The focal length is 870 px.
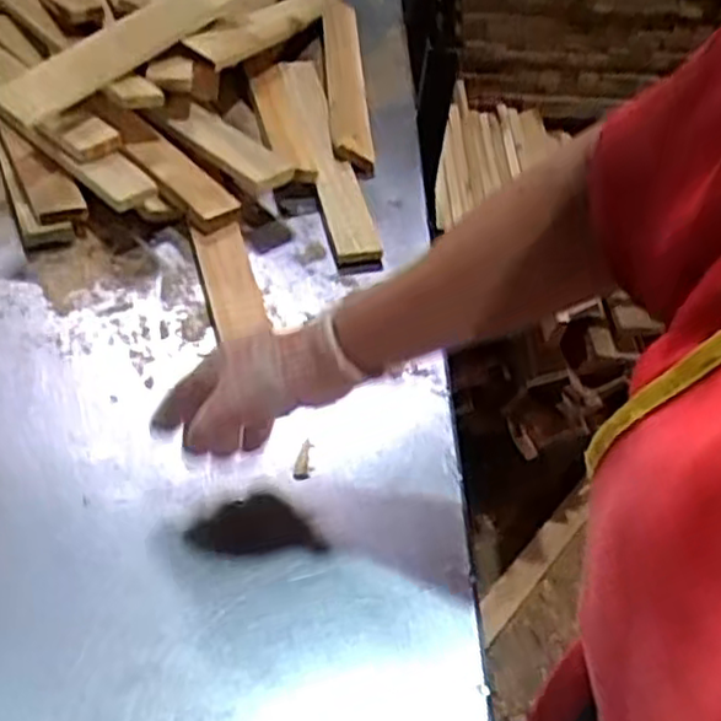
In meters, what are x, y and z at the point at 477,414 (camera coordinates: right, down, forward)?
(0.202, 0.094, 1.508)

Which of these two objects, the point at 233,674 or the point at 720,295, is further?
the point at 233,674

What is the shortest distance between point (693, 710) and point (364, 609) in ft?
1.35

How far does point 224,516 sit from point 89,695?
0.548ft

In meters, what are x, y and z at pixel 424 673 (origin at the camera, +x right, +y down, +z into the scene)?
(0.045, 0.222, 0.611)

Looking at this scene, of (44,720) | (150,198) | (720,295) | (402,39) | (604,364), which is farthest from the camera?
(604,364)

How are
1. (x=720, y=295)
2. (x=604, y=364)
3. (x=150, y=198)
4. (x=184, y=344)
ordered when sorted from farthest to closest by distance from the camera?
(x=604, y=364)
(x=150, y=198)
(x=184, y=344)
(x=720, y=295)

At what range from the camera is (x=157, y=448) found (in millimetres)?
720

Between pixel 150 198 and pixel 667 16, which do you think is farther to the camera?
pixel 667 16

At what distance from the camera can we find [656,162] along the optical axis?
1.335 ft

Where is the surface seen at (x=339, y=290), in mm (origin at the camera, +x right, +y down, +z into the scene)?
(-22, -73, 910)

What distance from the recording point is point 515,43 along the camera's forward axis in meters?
2.21

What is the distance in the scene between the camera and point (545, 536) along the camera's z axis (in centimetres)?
162.1

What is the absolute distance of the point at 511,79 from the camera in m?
2.22

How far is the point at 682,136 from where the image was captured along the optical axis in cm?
37.6

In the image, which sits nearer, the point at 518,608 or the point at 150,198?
the point at 150,198

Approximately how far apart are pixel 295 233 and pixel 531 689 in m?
0.91

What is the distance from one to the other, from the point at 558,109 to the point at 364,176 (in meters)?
1.42

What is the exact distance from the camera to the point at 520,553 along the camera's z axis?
1.60 meters

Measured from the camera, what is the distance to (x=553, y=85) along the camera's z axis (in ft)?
7.58

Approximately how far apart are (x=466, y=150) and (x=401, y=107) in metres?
0.26

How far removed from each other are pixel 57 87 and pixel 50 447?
405mm

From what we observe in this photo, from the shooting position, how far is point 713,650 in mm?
241
